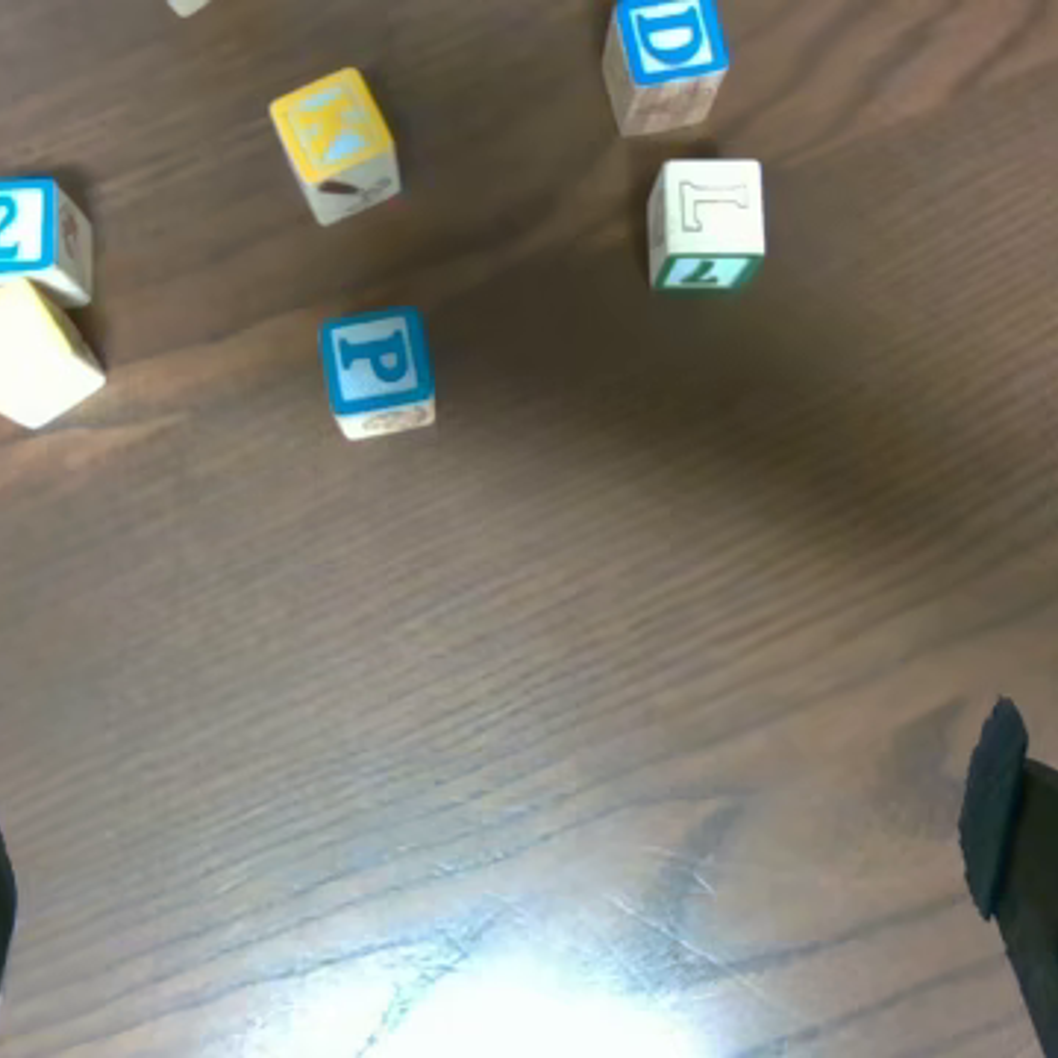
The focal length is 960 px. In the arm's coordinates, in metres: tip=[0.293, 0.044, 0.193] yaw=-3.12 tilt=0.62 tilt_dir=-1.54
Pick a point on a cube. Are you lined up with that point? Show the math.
Cube: pixel (22, 236)
Where the gripper would land if lowered vertically: (478, 764)
Gap right in the image ≈ -0.140 m
Gap up in the image ≈ 0.156 m
Image right, in the arm's axes = (cos(yaw), sin(yaw)) = (cos(-3.12), sin(-3.12)) = (-1.000, -0.022)
Image up, in the arm's axes = (-sin(yaw), cos(yaw)) = (0.022, -1.000)
Move = gap right · image right + gap up · image up = -0.140 · (-1.000, -0.022) + 0.156 · (0.022, -1.000) = (0.143, -0.153) m
Goal = tip + move = (0.293, 0.044) + (0.143, -0.153) = (0.436, -0.109) m
Distance to move = √(0.143² + (-0.153)²) = 0.209 m
Lined up (within 0.02 m)? 0.209 ≥ 0.02, so no
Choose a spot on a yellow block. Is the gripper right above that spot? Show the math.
Yellow block: pixel (327, 119)
Where the gripper would land if lowered vertically: (478, 764)
Gap right in the image ≈ -0.047 m
Gap up in the image ≈ 0.194 m
Image right, in the arm's axes = (cos(yaw), sin(yaw)) = (cos(-3.12), sin(-3.12)) = (-1.000, -0.022)
Image up, in the arm's axes = (-sin(yaw), cos(yaw)) = (0.022, -1.000)
Move = gap right · image right + gap up · image up = -0.047 · (-1.000, -0.022) + 0.194 · (0.022, -1.000) = (0.051, -0.193) m
Goal = tip + move = (0.293, 0.044) + (0.051, -0.193) = (0.344, -0.149) m
Distance to move = √(0.051² + (-0.193)²) = 0.200 m
Lined up (within 0.02 m)? 0.200 ≥ 0.02, so no
